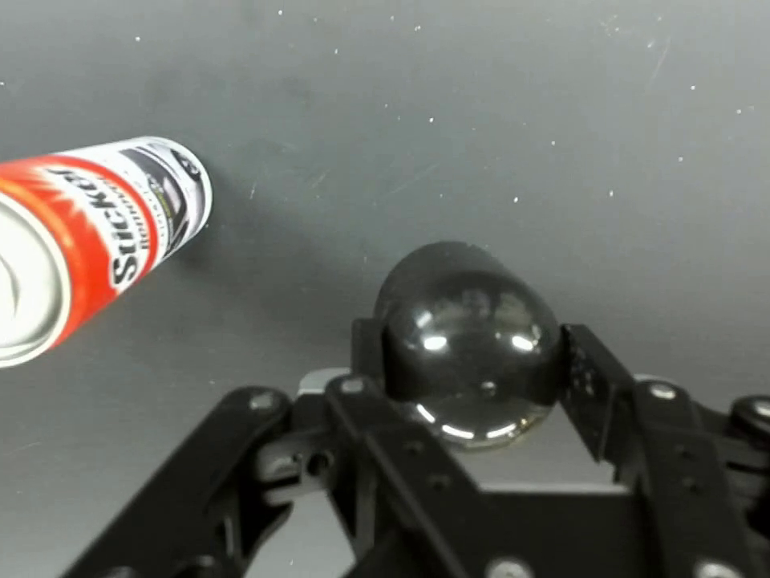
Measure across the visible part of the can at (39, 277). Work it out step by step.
Physical size ≈ 5.5 cm
Edge pixels: (18, 160), (52, 348)
Apparent size = sqrt((52 - 18)^2 + (348 - 160)^2) = 191 px
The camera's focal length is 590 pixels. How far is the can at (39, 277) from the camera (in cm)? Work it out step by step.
Depth = focal length * physical size / apparent size = 590 * 5.5 / 191 = 17.0 cm
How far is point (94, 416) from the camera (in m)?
0.332
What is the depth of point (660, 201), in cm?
28.8
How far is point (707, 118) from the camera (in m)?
0.274
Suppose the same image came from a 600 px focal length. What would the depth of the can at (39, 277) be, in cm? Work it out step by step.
Depth = focal length * physical size / apparent size = 600 * 5.5 / 191 = 17.3 cm
